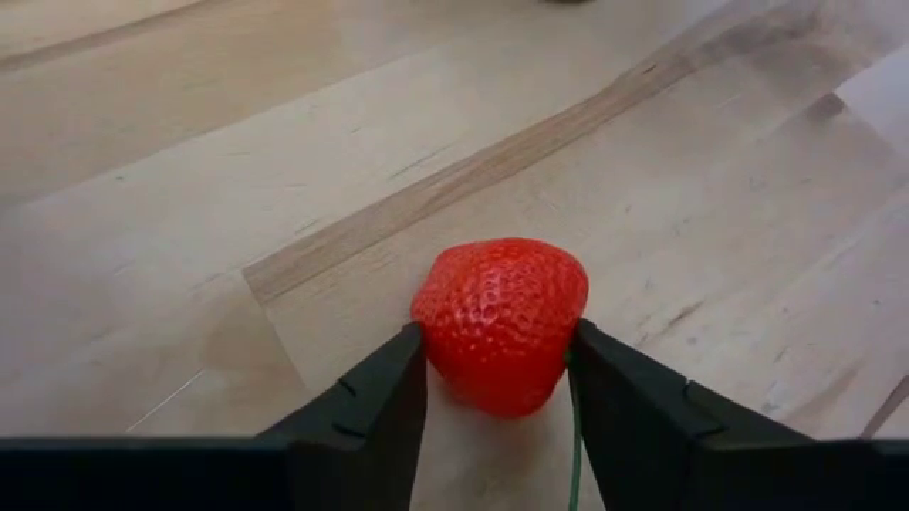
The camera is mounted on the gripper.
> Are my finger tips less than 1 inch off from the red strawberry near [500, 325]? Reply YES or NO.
YES
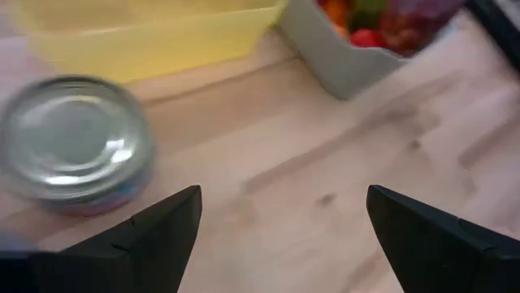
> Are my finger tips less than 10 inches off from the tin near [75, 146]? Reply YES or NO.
YES
